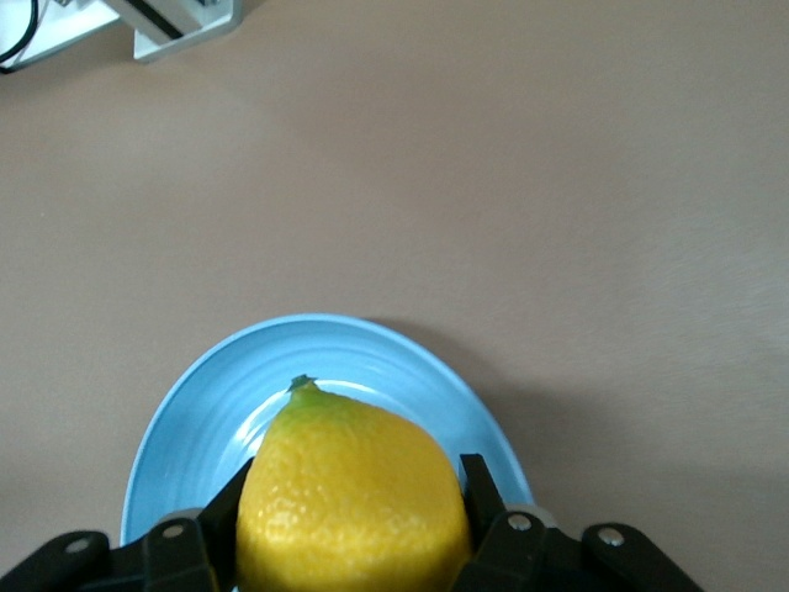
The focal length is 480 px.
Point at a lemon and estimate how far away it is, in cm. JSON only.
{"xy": [351, 505], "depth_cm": 11.1}
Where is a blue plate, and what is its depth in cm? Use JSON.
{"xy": [210, 424], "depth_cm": 22.9}
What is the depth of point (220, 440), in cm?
23.0
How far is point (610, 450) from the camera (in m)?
0.18
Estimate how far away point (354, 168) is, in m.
0.24
